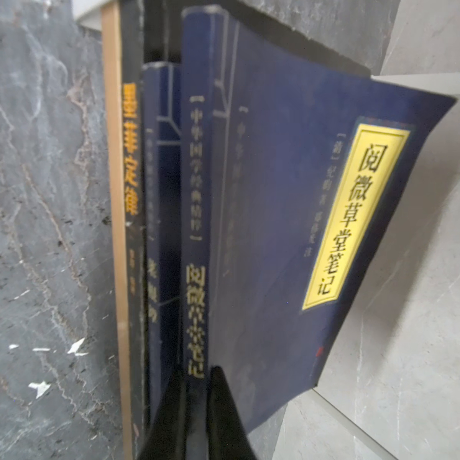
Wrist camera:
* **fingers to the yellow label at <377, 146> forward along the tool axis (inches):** 2
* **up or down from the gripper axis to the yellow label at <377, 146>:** up
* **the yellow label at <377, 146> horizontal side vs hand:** right
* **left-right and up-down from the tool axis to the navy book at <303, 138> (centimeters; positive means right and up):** +4, +7
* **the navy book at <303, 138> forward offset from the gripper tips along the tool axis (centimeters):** 4
